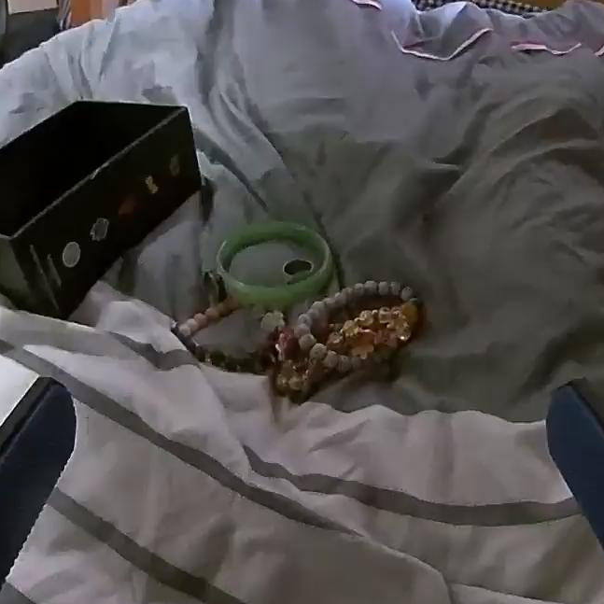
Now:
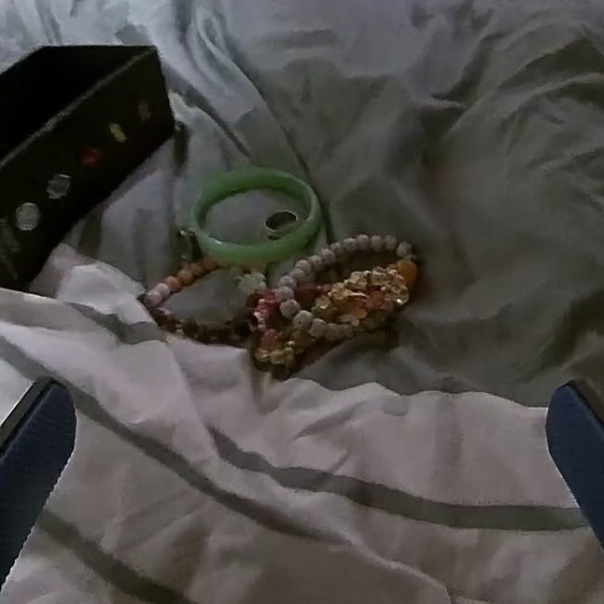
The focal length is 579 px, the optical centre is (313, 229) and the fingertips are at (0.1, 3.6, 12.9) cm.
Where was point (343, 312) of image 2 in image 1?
[353, 346]
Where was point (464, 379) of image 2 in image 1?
[458, 401]
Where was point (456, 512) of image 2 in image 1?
[451, 512]
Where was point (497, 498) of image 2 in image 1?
[485, 500]
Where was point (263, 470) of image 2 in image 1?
[284, 476]
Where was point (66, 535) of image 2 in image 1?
[105, 532]
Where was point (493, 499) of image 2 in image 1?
[482, 501]
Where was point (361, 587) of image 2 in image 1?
[367, 578]
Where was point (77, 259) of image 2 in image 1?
[115, 296]
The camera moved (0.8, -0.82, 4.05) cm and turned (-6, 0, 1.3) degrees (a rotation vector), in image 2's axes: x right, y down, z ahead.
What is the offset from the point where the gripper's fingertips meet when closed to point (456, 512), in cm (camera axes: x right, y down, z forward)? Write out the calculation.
Same point in image 1: (451, 512)
Lens distortion: large, but it has little effect on this depth
With the camera's turn undone = (451, 512) rotated by (6, 0, -1.3) degrees = (450, 437)
Disparity in y = 437 - 512 = -75 px
Pixels from centre = 437 - 229 = 208 px
Depth = (focal length * move down - pixels from centre * move ahead) / disparity = (579 * (-0.82) - 208 * 4.05) / (-75) = (-474.78 - 842.4) / (-75) = -1317.18 / (-75) = 17.6 cm
Right of the camera ~ 4.9 cm
Down from the camera ~ 9.7 cm
From the fingertips = (right, down, depth) - fingertips = (4.9, 9.7, 17.6) - (0.1, 3.6, 12.9) = (4.8, 6.1, 4.7) cm
Between the fingers? no
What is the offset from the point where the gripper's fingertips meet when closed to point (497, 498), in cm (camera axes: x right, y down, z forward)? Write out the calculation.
Same point in image 1: (485, 500)
Lens distortion: large, but it has little effect on this depth
With the camera's turn undone = (485, 500) rotated by (6, 0, -1.3) degrees = (483, 426)
Disparity in y = 426 - 498 = -72 px
Pixels from centre = 426 - 229 = 197 px
Depth = (focal length * move down - pixels from centre * move ahead) / disparity = (579 * (-0.82) - 197 * 4.05) / (-72) = (-474.78 - 797.85) / (-72) = -1272.63 / (-72) = 17.7 cm
Right of the camera ~ 6.3 cm
Down from the camera ~ 9.3 cm
From the fingertips = (right, down, depth) - fingertips = (6.3, 9.3, 17.7) - (0.1, 3.6, 12.9) = (6.2, 5.7, 4.8) cm
Between the fingers? no
